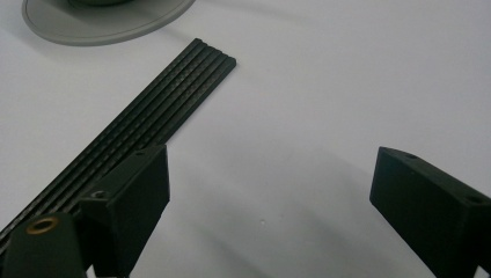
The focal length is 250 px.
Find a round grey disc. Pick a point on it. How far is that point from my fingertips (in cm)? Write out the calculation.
Where the fingertips would meet: at (265, 153), depth: about 11.2 cm
Round grey disc: at (72, 23), depth: about 20.5 cm
Ahead = object depth - fingertip depth = 20.5 - 11.2 = 9.3 cm
Right of the fingertips: about -15.1 cm
Down from the fingertips: about -10.1 cm
Straight-line distance = sqrt(ahead^2 + right^2 + down^2) = sqrt(9.3^2 + (-15.1)^2 + (-10.1)^2) = 20.4 cm
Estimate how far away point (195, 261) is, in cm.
11.5
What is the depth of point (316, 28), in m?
0.20
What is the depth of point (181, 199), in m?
0.13
